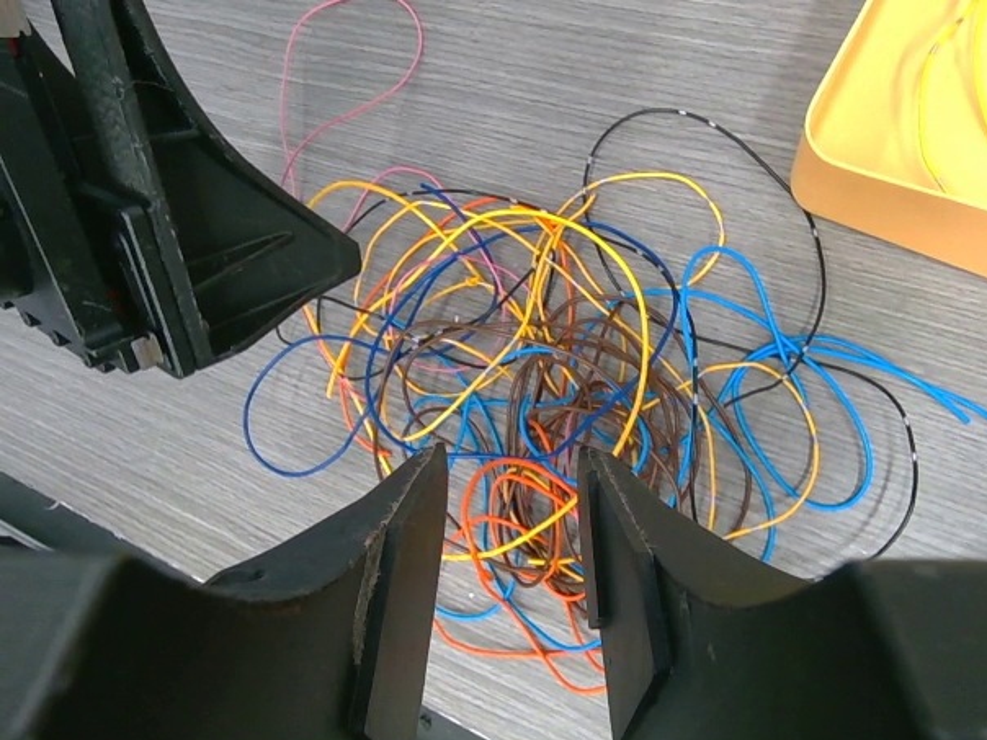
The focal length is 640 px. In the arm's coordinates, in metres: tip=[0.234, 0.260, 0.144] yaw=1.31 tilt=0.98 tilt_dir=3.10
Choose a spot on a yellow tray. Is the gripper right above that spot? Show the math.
Yellow tray: pixel (858, 172)
Where the gripper would land: (611, 456)
Gap right in the image ≈ 0.087 m
Gap up in the image ≈ 0.088 m
Image right, in the arm's axes = (cos(yaw), sin(yaw)) = (cos(1.31), sin(1.31)) = (0.258, 0.966)
Image up, in the arm's axes = (-sin(yaw), cos(yaw)) = (-0.966, 0.258)
Move = gap right × image right + gap up × image up = 0.087 × (0.258, 0.966) + 0.088 × (-0.966, 0.258) = (-0.063, 0.107) m
Goal = tip + move = (0.234, 0.260) + (-0.063, 0.107) = (0.171, 0.367) m
Length of the move = √((-0.063)² + 0.107²) = 0.124 m
Lined up (within 0.02 m)? 0.124 ≥ 0.02, so no
